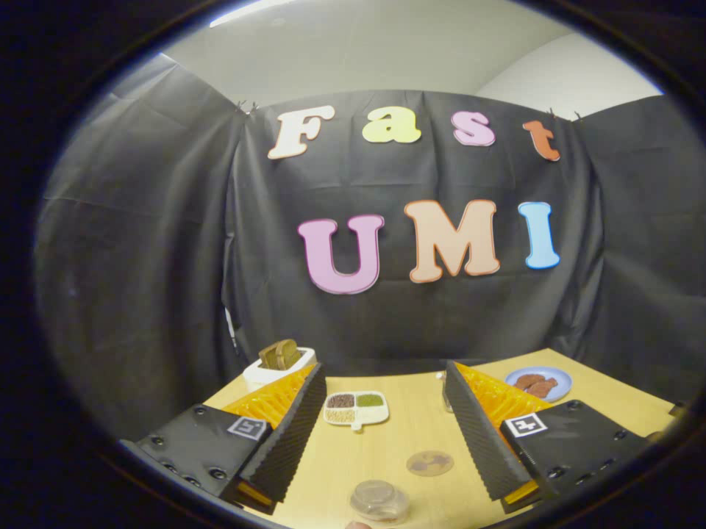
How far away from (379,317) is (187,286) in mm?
633

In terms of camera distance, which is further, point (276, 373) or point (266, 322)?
point (266, 322)

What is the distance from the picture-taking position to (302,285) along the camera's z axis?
0.78m

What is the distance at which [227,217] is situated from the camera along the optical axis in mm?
792

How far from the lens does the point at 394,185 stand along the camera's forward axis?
75.8 cm

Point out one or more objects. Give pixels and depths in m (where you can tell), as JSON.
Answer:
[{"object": "white toaster", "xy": [258, 375], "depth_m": 0.404}, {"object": "blue plate", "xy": [564, 383], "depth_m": 0.349}, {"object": "clear cup", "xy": [378, 502]}, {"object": "wooden table", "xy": [416, 430], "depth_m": 0.359}, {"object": "round brownish coaster", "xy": [429, 462]}, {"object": "white divided dish", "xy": [355, 408], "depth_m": 0.449}]

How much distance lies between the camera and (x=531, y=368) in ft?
1.53

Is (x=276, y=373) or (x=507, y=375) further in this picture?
(x=507, y=375)

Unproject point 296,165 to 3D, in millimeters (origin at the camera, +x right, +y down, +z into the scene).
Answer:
(-217, -409, 797)

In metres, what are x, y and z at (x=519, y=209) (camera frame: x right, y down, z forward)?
(0.599, -0.243, 0.712)

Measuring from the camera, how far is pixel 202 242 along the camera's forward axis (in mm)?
695

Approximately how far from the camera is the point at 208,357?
632mm

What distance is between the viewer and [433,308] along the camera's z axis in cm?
73.0

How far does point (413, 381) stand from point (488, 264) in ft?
1.62

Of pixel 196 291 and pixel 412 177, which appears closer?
pixel 196 291

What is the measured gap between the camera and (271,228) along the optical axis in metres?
0.79

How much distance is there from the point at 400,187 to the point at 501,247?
1.371ft

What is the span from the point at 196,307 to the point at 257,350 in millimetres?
282
